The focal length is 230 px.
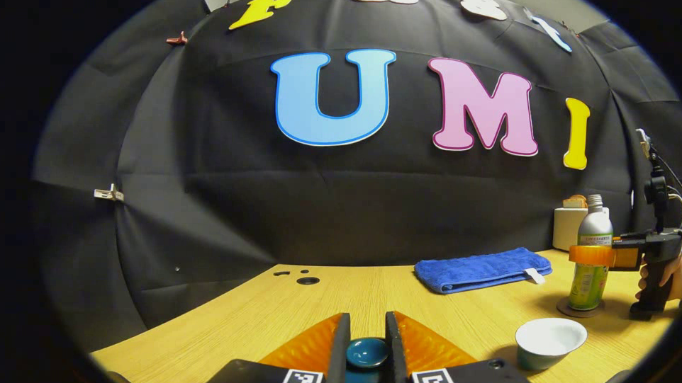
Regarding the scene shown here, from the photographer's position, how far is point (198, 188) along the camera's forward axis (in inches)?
22.35

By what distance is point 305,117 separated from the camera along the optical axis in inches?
21.07

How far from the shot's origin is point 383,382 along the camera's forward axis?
7.3cm

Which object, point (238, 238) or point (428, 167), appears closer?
point (428, 167)

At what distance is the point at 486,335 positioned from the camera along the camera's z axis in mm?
187

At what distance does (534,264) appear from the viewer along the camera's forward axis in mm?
362

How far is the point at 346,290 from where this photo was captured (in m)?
0.418

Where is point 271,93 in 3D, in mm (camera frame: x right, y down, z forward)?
(-190, -300, 537)

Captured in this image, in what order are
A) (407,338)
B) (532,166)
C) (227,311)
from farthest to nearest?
(532,166)
(227,311)
(407,338)

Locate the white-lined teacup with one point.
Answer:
[551,343]

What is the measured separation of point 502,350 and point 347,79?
0.674 meters

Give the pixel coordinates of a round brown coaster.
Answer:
[563, 306]

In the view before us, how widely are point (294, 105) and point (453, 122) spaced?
406 millimetres

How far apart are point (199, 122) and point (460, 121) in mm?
730

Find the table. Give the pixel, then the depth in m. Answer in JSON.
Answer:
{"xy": [311, 304], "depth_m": 0.347}

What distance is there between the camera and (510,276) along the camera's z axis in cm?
35.7

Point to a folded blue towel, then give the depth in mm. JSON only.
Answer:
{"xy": [481, 270], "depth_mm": 402}

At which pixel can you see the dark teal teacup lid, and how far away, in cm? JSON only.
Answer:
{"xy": [368, 352], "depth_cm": 9.2}

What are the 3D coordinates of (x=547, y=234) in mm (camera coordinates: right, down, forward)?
(698, 148, 520)

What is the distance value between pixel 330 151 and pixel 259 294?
0.397m

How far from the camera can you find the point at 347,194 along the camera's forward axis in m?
0.562

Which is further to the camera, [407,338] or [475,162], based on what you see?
[475,162]
